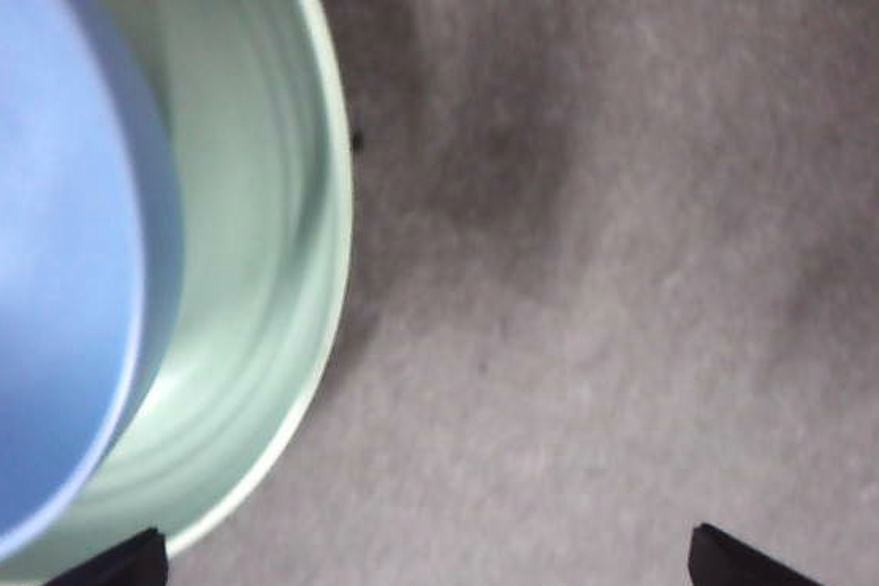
**Question:** State whether the green plate seen at column 244, row 78 appears left or right of the gripper.
**Answer:** left

**Question:** the depth at the green plate seen at column 244, row 78?
**Answer:** about 16.4cm

**Question:** What 3D move, in the hand's own frame, puts the fingertips on the blue bowl seen at column 46, row 222?
**Answer:** 9.4cm to the left / 4.4cm up / 7.3cm forward

